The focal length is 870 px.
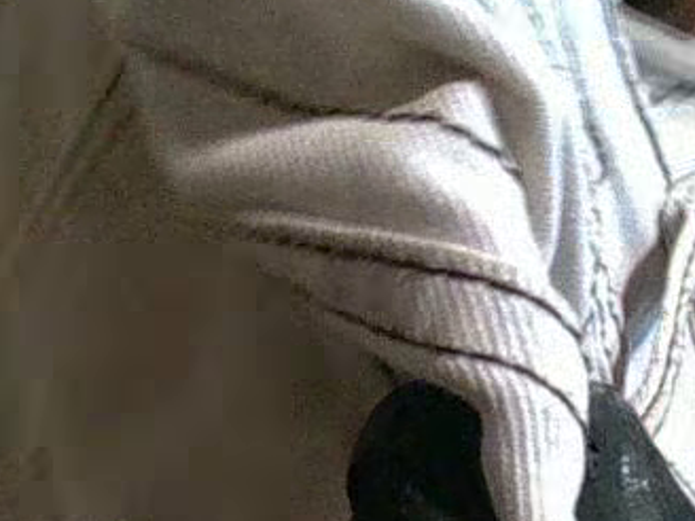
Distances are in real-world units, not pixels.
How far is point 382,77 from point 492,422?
0.034 meters

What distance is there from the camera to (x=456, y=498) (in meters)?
0.062

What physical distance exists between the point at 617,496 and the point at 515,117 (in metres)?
0.034

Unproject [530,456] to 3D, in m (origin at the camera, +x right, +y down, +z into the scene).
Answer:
(0.014, 0.015, 0.062)

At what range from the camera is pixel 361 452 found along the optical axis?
2.71 inches

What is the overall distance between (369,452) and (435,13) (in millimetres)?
39

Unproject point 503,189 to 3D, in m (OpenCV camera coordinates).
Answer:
(0.013, -0.006, 0.071)

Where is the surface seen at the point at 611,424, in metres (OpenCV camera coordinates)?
(0.022, 0.013, 0.068)

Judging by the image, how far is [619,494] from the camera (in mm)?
63

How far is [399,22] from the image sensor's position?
78mm

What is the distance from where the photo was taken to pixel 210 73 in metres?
0.089

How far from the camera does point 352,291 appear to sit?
0.236ft

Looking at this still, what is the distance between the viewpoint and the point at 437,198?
0.069m

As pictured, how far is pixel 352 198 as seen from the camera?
0.241ft

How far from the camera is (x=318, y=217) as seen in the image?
75mm
